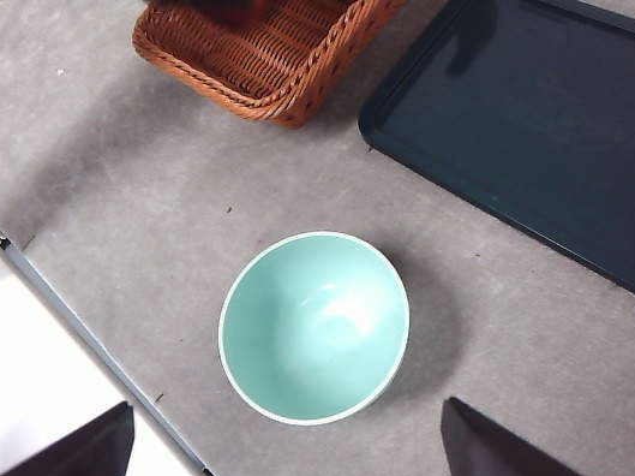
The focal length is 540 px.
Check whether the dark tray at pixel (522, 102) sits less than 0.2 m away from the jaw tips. Nope.
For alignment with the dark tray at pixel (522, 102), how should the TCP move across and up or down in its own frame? 161 mm to the right, 55 mm up.
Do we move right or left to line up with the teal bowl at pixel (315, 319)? Right.
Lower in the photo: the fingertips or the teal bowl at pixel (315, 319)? The fingertips.
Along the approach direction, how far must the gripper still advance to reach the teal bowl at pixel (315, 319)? 238 mm.
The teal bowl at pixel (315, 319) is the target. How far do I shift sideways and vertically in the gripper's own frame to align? 18 mm to the right, 85 mm down.
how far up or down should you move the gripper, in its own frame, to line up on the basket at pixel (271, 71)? 76 mm up.
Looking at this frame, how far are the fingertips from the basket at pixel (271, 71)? 400 mm.
